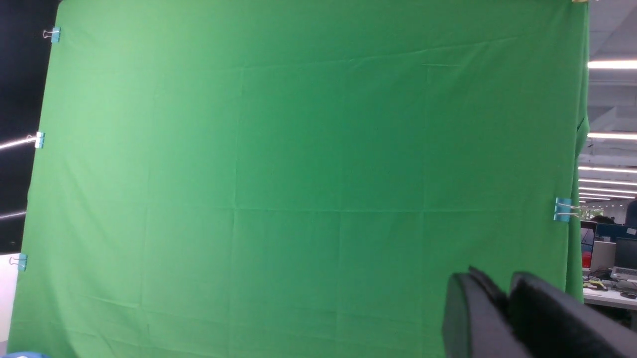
Measured from the camera, the closer of point column 59, row 168 and point column 568, row 104 is point column 568, row 104.
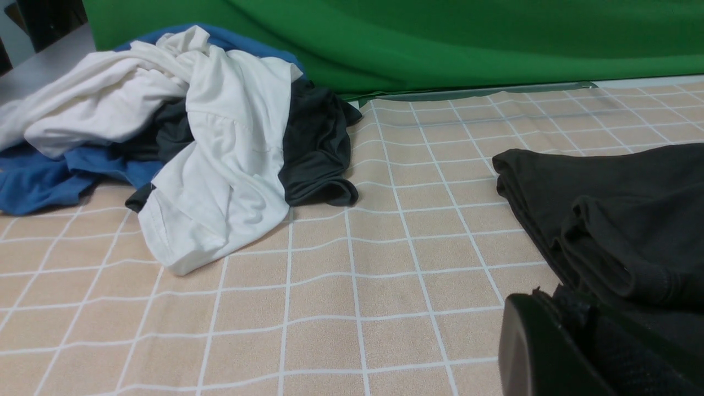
Measured from the camera, the closer of the shirt at column 616, row 219 and point column 278, row 70 is the shirt at column 616, row 219.
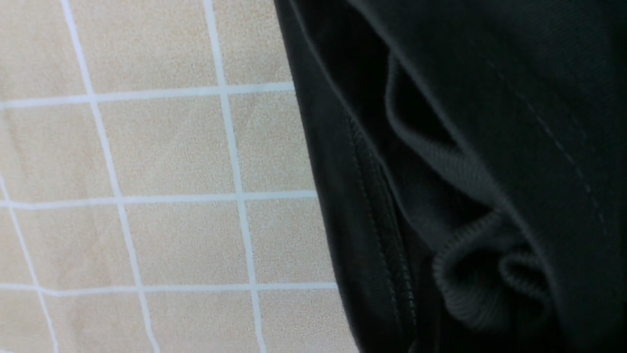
Measured from the camera, the closer of point column 132, row 286 and point column 25, row 39 is point column 25, row 39.
